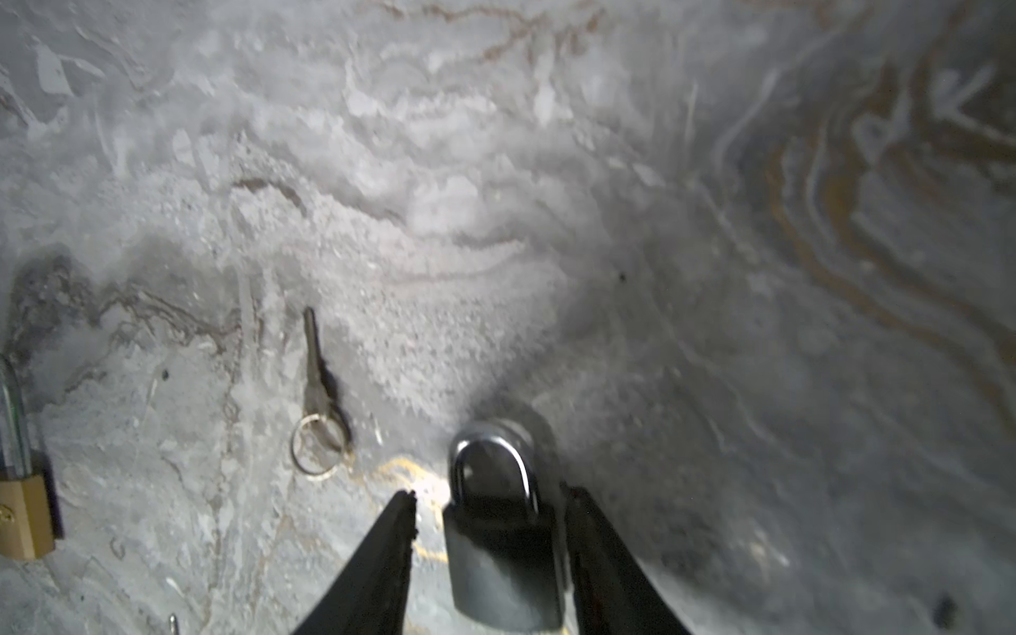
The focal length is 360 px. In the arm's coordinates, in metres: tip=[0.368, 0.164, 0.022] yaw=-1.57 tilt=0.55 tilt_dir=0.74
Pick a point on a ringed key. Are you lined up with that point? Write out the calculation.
Ringed key: pixel (314, 362)
Where the gripper would land: (492, 499)
Gap right in the image ≈ -0.071 m
Gap up in the image ≈ 0.030 m
Image right, in the arm's axes = (cos(yaw), sin(yaw)) = (cos(-1.57), sin(-1.57)) = (0.001, -1.000)
Image up, in the arm's axes = (-sin(yaw), cos(yaw)) = (1.000, 0.001)
Move = gap right × image right + gap up × image up = -0.071 × (0.001, -1.000) + 0.030 × (1.000, 0.001) = (0.030, 0.071) m
New position = tip + move = (0.368, 0.164) + (0.030, 0.071) = (0.398, 0.235) m
Distance to move = √(0.030² + 0.071²) = 0.077 m
Lined up (within 0.02 m)? 0.077 ≥ 0.02, so no
